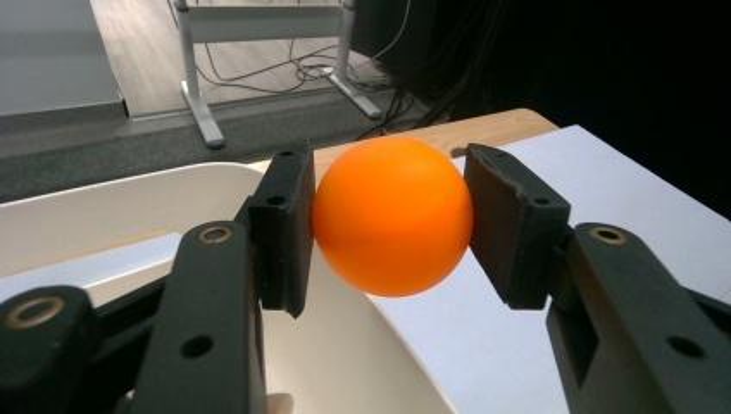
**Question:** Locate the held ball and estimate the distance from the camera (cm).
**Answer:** x=393, y=213, 9.2 cm

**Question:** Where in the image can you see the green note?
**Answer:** green note not visible

